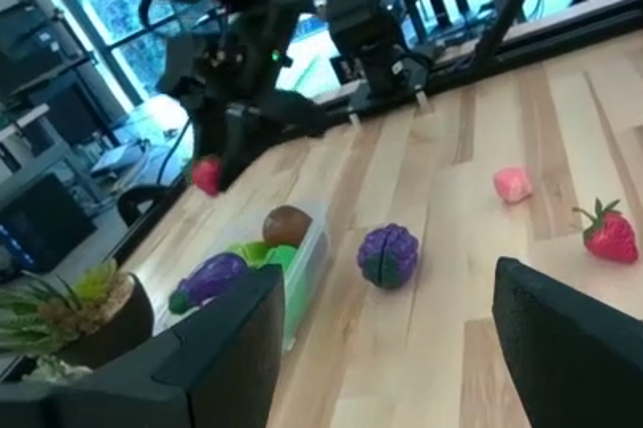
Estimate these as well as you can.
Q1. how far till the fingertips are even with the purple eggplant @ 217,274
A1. Estimated 29.1 centimeters.

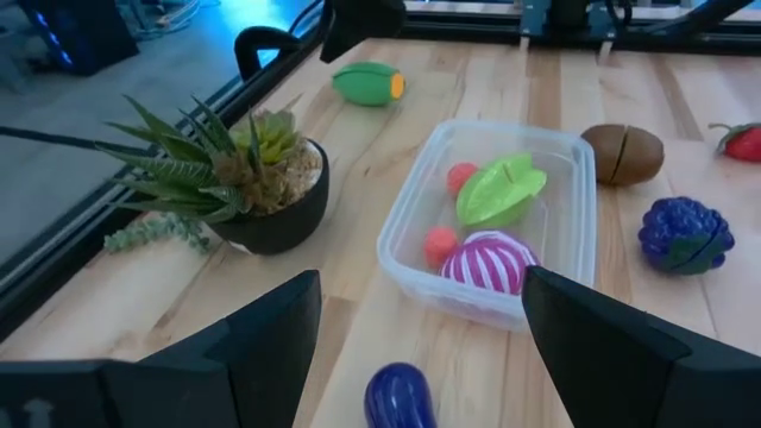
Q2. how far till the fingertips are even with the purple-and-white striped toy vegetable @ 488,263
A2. Estimated 11.1 centimeters.

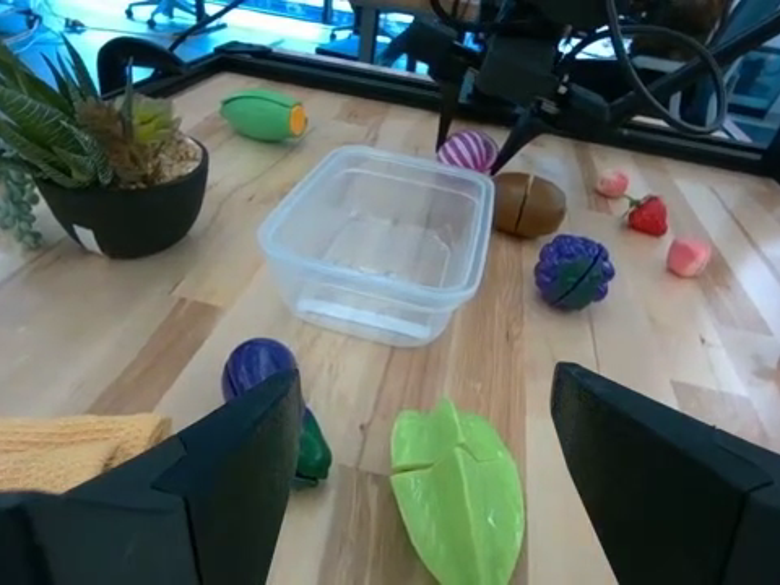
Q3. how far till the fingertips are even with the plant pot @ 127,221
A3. Estimated 20.9 centimeters.

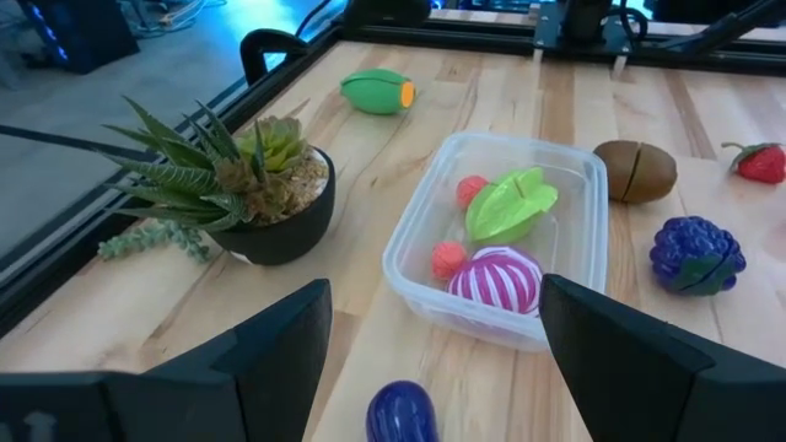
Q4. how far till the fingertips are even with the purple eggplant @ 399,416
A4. Estimated 5.2 centimeters.

